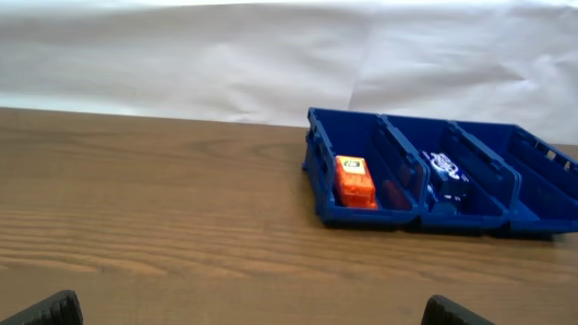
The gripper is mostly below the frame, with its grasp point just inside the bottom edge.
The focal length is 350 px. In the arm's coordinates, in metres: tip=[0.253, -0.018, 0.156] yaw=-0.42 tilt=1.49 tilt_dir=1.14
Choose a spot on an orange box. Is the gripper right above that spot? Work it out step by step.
Orange box: at (354, 184)
Where the gripper would land: below the image
Error right in the image ~ 0.119 m
Error up in the image ~ 0.279 m
Image right, in the arm's axes = (cos(yaw), sin(yaw)) = (cos(-0.42), sin(-0.42)) = (0.913, -0.408)
Image up, in the arm's axes = (-sin(yaw), cos(yaw)) = (0.408, 0.913)
Move = error right * image right + error up * image up = 0.119 * (0.913, -0.408) + 0.279 * (0.408, 0.913) = (0.222, 0.206) m
Goal = tip + move = (0.253, -0.018) + (0.222, 0.206) = (0.475, 0.188) m
Distance to move = sqrt(0.222**2 + 0.206**2) = 0.303 m
Lined up (within 0.02 m)? 0.303 >= 0.02, so no
